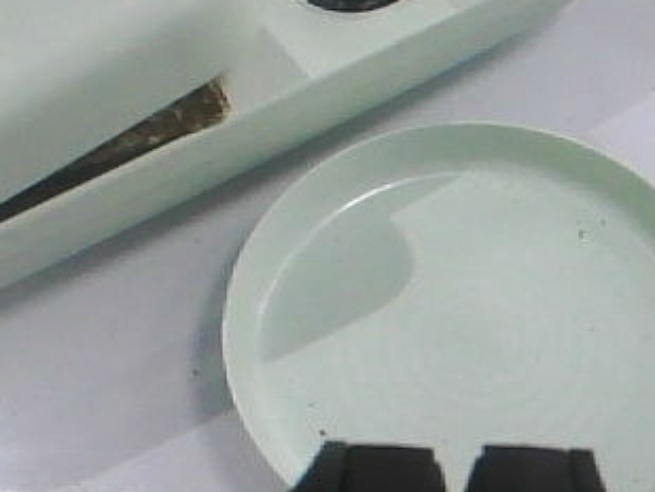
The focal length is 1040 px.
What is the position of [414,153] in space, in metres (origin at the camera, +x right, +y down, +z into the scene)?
(0.035, -0.038, 0.425)

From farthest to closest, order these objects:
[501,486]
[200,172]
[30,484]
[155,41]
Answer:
[200,172], [30,484], [155,41], [501,486]

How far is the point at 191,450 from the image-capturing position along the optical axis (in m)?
0.37

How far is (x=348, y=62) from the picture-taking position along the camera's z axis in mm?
394

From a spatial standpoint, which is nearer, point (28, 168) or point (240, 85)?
point (28, 168)

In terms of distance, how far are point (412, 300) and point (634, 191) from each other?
0.328 ft

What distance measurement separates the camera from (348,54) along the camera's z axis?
0.40m

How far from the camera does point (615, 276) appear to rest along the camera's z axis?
39.7 cm

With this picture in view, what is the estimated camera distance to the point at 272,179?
438 millimetres

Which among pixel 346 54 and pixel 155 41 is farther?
pixel 346 54

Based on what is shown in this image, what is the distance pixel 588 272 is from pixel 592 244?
0.045ft

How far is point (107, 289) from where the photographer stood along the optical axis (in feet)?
1.35

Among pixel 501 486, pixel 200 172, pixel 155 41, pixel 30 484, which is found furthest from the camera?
pixel 200 172

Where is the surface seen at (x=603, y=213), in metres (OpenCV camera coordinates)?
(0.111, -0.014, 0.413)

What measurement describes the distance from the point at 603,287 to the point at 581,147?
59 millimetres

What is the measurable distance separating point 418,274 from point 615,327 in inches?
3.09

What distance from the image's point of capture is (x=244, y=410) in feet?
1.16

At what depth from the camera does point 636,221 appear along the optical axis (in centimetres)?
40.6

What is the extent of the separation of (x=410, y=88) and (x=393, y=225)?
60 millimetres

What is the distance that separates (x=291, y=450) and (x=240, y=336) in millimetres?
46

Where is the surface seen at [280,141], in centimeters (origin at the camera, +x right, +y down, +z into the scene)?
(-1.7, -4.0, 40.4)

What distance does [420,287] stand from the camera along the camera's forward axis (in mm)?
399

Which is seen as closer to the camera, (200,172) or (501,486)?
(501,486)
